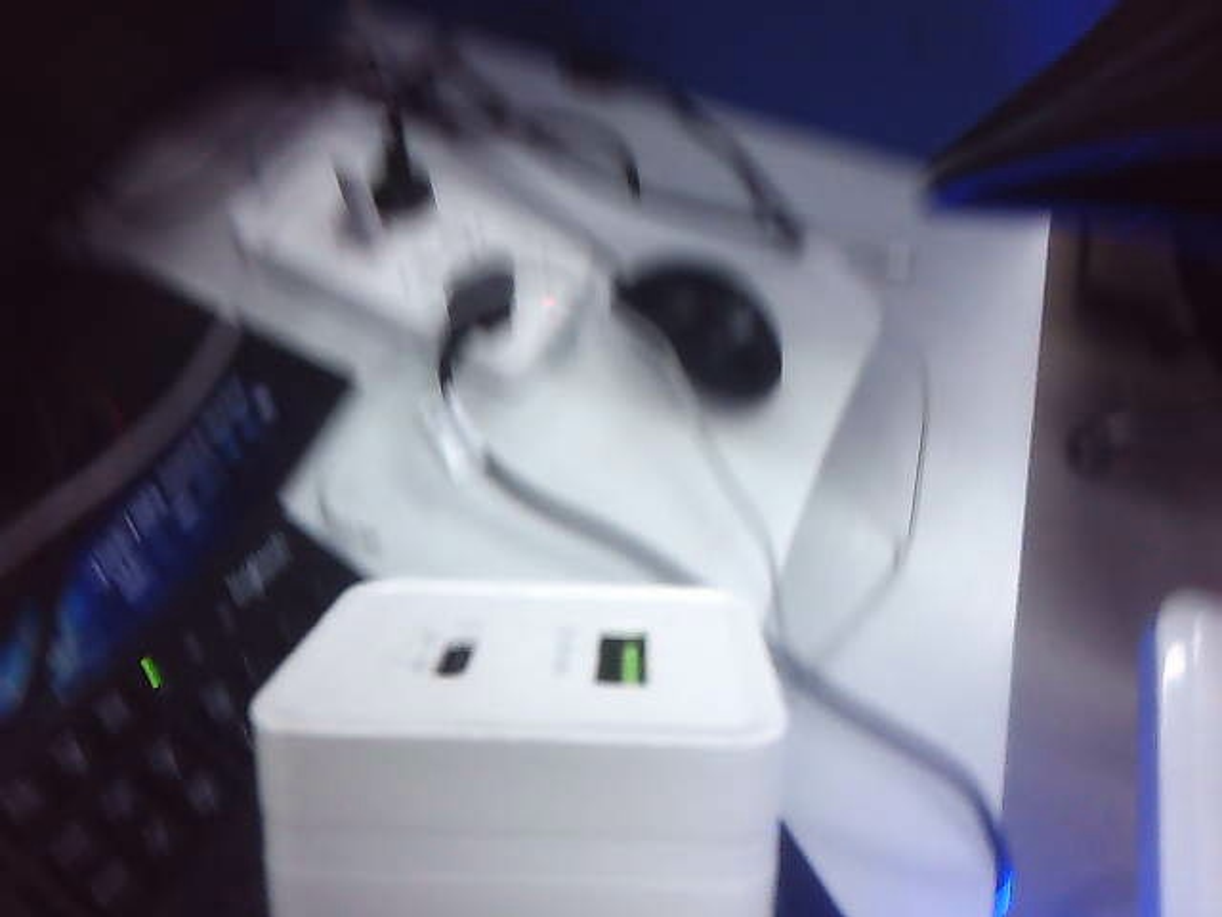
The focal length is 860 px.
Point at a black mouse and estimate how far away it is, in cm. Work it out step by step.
Pixel: (707, 325)
Opposite edges: (658, 264), (771, 396)
Span in pixels = sqrt((771 - 658)^2 + (396 - 264)^2) = 174 px
True span ≈ 9.9 cm
Distance from the camera = focal length * true span / span in pixels = 860 * 9.9 / 174 = 48.9 cm
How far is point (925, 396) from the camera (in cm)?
55.5
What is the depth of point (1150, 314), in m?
1.781
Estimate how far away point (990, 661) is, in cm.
46.0
